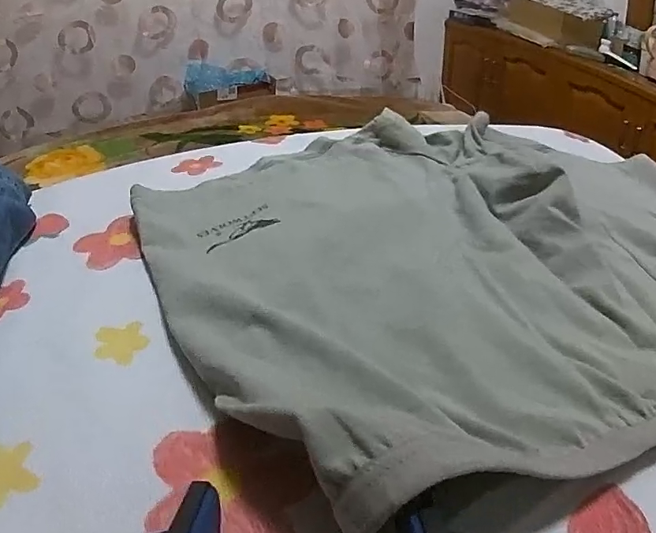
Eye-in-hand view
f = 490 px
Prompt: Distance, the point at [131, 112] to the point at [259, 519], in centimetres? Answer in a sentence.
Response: The point at [131, 112] and the point at [259, 519] sit about 193.8 centimetres from each other.

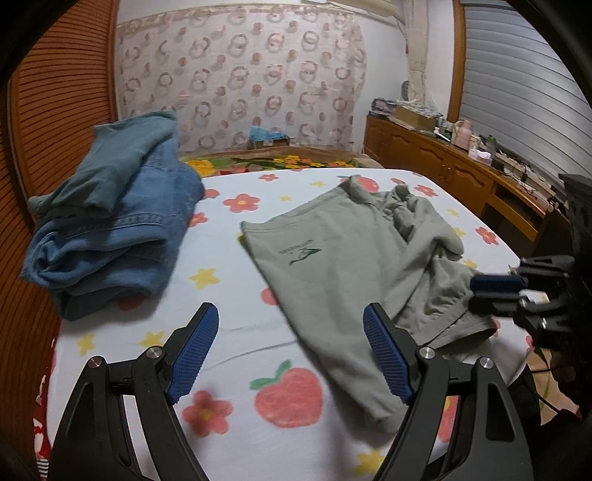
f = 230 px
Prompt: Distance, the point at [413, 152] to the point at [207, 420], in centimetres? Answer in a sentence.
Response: The point at [413, 152] and the point at [207, 420] sit about 184.9 centimetres from each other.

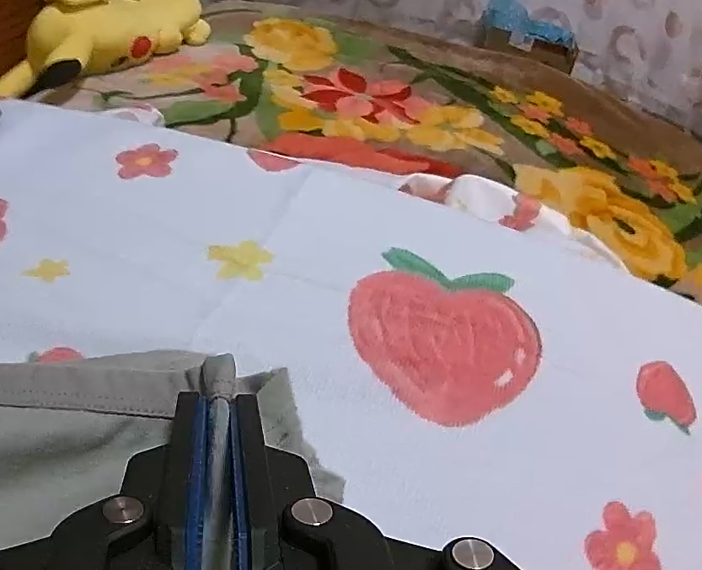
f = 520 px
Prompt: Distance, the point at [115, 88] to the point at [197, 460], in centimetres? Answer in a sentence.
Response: The point at [115, 88] and the point at [197, 460] sit about 81.7 centimetres from each other.

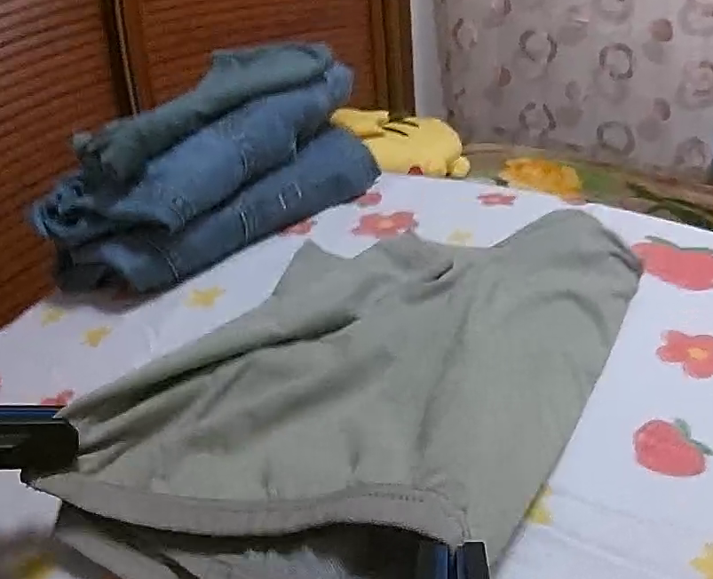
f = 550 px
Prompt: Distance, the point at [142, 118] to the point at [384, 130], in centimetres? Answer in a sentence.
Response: The point at [142, 118] and the point at [384, 130] sit about 92.3 centimetres from each other.

